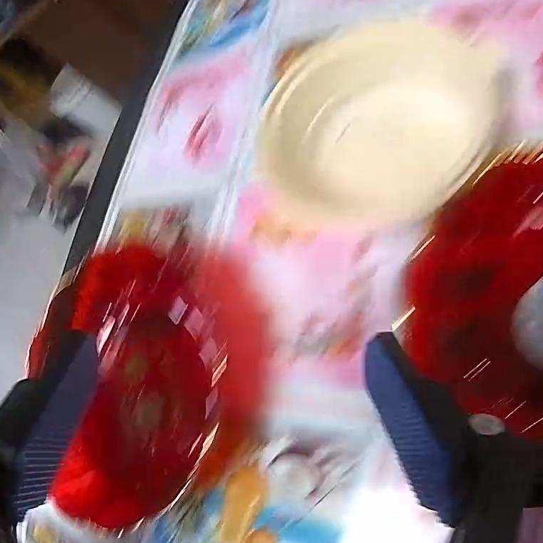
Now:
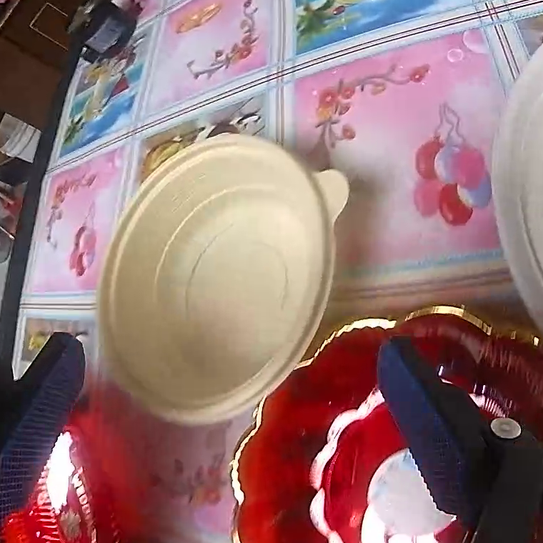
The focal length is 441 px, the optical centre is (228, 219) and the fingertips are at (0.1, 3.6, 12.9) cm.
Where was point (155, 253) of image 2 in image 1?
[309, 115]
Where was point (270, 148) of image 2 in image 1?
[428, 37]
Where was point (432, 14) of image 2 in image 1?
out of view
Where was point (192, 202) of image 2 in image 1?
[347, 78]
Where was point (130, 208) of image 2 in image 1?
[282, 83]
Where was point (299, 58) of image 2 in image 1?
out of view
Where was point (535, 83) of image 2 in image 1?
out of view
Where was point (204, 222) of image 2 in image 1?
[358, 93]
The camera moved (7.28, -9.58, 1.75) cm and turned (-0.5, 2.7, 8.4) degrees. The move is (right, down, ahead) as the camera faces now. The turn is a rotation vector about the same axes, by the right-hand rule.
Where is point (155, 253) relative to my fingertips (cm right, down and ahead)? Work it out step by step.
Match in image 1: (309, 115)
Lens distortion: small
Without the rotation = (309, 115) rotated by (0.5, -2.7, -8.4) degrees = (272, 102)
Shift in y = 102 - 253 = -151 px
Pixels from centre = 102 - 219 = -117 px
Depth = (focal length * move down - pixels from centre * move ahead) / shift = (441 * (-9.58) - (-117) * 1.75) / (-151) = (-4224.78 - (-204.75)) / (-151) = -4020.03 / (-151) = 26.6 cm
Right of the camera = (x - centre x) * depth / focal length = (155 - 228) * 26.6 / 441 = -4.4 cm
Down from the camera = (y - centre y) * depth / focal length = (253 - 219) * 26.6 / 441 = 2.1 cm
From the fingertips = (right, down, depth) - fingertips = (-4.4, 2.1, 26.6) - (0.1, 3.6, 12.9) = (-4.5, -1.5, 13.7) cm
Is that point where the fingertips would close? no
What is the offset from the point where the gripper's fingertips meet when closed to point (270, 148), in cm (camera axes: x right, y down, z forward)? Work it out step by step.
Match in image 1: (428, 37)
Lens distortion: too large to triangulate
Depth by eye ≈ 20.7 cm
Right of the camera = (x - centre x) * depth / focal length = (270 - 228) * 20.7 / 441 = 2.0 cm
Down from the camera = (y - centre y) * depth / focal length = (148 - 219) * 20.7 / 441 = -3.3 cm
From the fingertips = (right, down, depth) - fingertips = (2.0, -3.3, 20.7) - (0.1, 3.6, 12.9) = (1.9, -6.9, 7.8) cm
Is that point where the fingertips would close? no
